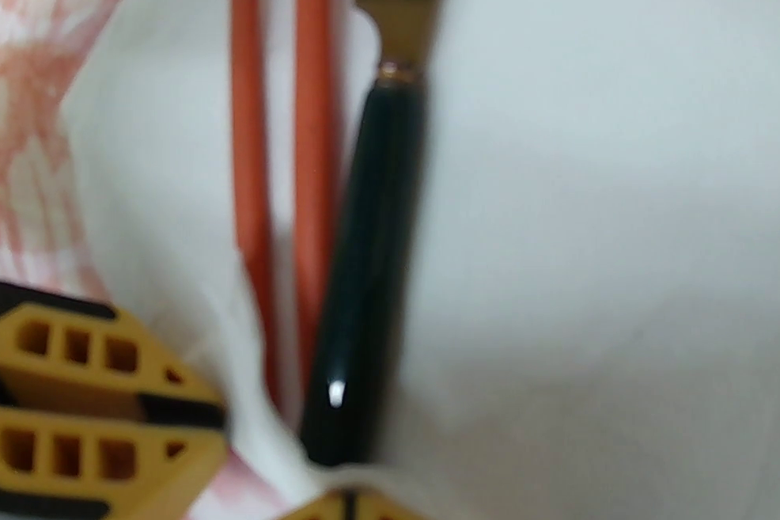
### How far back from the lens is the napkin at pixel (643, 367)?
1. 0.039 m 2. 0.066 m
2

### How wide is the knife handle at pixel (376, 218) where the fingers would close on it?
0.012 m.

### Checking: how far is the knife handle at pixel (376, 218) from the napkin at pixel (643, 367)?
1. 0.090 m 2. 0.048 m
2

### How much distance separates the camera from the knife handle at pixel (376, 218)?
1. 0.051 m 2. 0.030 m 3. 0.018 m 4. 0.085 m
4

